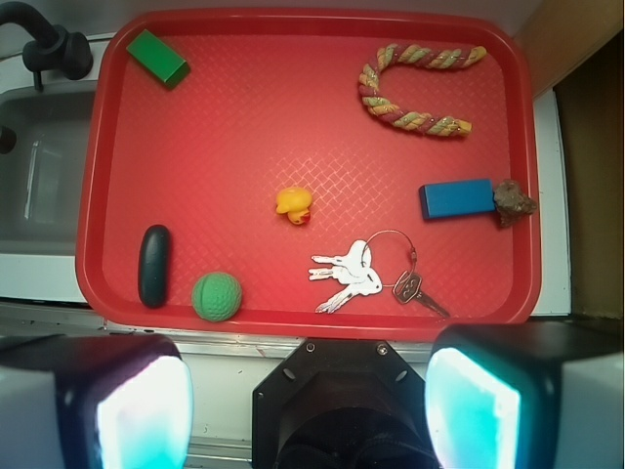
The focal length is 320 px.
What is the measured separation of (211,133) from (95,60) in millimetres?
168

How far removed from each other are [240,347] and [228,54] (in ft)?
0.955

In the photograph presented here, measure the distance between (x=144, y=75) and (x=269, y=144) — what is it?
15.3 centimetres

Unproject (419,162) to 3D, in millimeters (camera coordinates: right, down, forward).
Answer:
(118, -74, 308)

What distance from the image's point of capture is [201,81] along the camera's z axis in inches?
12.58

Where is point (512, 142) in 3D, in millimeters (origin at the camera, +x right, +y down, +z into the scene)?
(213, -96, 306)

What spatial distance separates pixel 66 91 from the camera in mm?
334

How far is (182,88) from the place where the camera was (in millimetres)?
319

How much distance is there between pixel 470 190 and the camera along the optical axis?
0.968 ft

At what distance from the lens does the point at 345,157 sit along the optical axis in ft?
1.017

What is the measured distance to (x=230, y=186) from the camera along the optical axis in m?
0.309

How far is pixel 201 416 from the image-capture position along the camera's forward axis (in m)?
0.295

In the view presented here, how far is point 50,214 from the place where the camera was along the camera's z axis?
32.3 centimetres

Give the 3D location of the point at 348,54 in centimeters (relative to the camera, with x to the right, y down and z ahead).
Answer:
(5.2, -18.7, 31.9)

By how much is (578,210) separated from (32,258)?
555 millimetres

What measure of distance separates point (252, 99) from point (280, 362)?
25.5 centimetres

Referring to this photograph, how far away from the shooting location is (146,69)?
323mm

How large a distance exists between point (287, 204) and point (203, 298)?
0.359 feet
